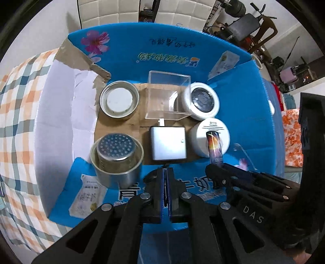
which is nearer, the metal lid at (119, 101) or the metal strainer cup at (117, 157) That would be the metal strainer cup.
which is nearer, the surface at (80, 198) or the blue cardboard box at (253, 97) That would be the surface at (80, 198).
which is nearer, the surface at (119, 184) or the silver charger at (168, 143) That would be the surface at (119, 184).
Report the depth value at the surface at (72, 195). 11.6 centimeters.
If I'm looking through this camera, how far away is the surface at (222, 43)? It's 14.3 centimeters away.
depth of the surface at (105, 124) 19.5 centimeters from the camera.
